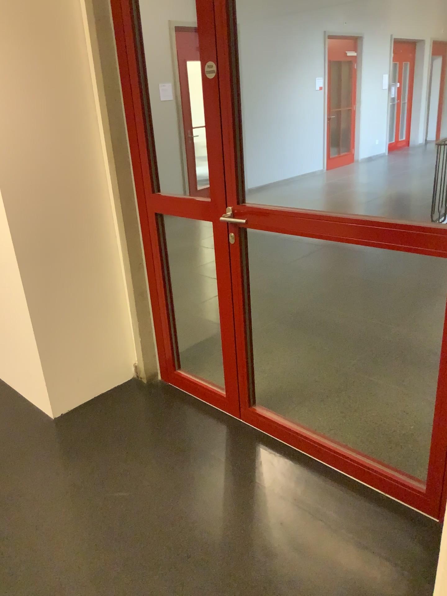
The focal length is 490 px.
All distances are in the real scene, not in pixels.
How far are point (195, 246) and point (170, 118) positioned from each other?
2.62 ft

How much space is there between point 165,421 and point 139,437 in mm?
169

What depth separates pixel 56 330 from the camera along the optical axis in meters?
2.50

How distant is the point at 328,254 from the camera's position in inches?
190

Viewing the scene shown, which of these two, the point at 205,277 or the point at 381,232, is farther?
the point at 205,277

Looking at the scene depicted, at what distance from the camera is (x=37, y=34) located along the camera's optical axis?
212cm

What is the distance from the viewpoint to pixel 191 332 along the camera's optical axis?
10.8ft

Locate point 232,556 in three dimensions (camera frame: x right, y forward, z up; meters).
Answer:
(0.04, 1.74, -0.93)

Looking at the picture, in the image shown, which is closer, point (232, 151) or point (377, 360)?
point (232, 151)

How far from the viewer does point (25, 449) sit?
2365 millimetres

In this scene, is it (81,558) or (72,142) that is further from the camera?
(72,142)

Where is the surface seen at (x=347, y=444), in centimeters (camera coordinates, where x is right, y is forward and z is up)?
(56, 222, -69)

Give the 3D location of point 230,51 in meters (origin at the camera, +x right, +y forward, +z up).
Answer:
(0.03, 1.84, 0.90)

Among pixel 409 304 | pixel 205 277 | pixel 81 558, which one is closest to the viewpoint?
pixel 81 558

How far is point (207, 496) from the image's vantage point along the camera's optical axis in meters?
2.01

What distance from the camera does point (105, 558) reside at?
176cm

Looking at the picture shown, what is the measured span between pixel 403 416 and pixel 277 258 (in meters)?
2.55

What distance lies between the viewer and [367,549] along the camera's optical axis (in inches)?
68.0

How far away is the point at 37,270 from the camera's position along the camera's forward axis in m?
2.34

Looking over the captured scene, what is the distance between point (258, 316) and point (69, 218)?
1.65 meters

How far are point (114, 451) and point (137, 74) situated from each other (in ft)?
5.82

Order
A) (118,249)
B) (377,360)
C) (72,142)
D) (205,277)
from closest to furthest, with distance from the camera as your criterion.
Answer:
(72,142) → (118,249) → (377,360) → (205,277)

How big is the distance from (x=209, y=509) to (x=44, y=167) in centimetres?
165
